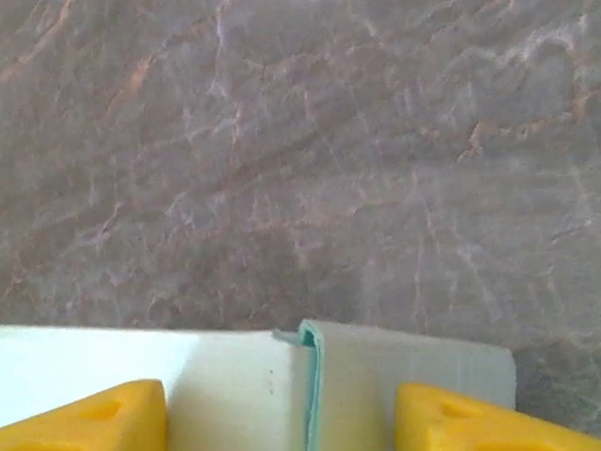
depth at the point at x=234, y=204 (inches): 9.2
distance from camera to the point at x=71, y=158 (inches): 12.5
the point at x=154, y=147 distance to camera (inches): 10.8
depth at the point at x=457, y=231 (inches): 6.9
estimated depth of the point at x=204, y=148 (inches): 9.9
farther one between the point at x=492, y=204 and the point at x=231, y=250: point at x=231, y=250
